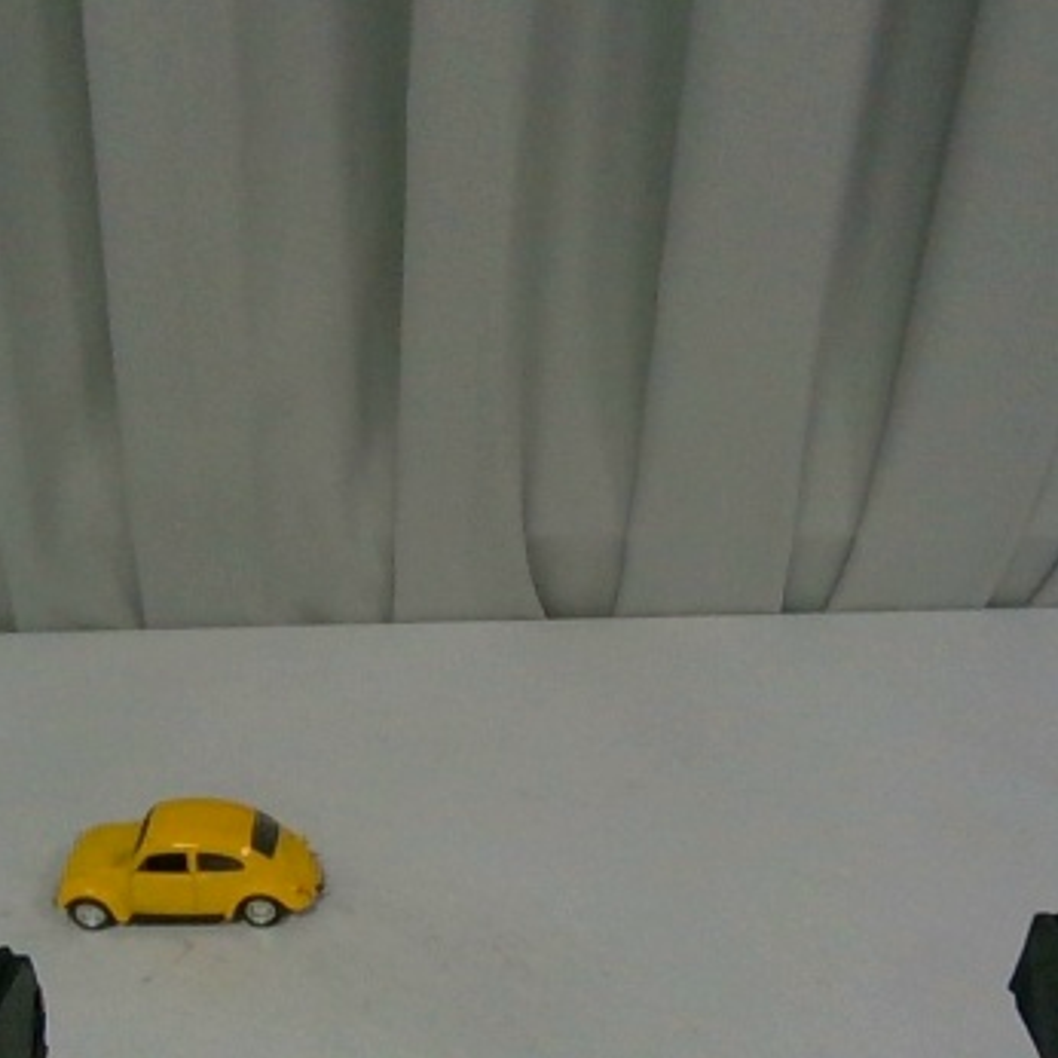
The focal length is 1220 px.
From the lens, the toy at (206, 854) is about 45.4 cm away.
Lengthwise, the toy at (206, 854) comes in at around 9.4 cm.
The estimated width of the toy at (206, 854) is 4.5 cm.
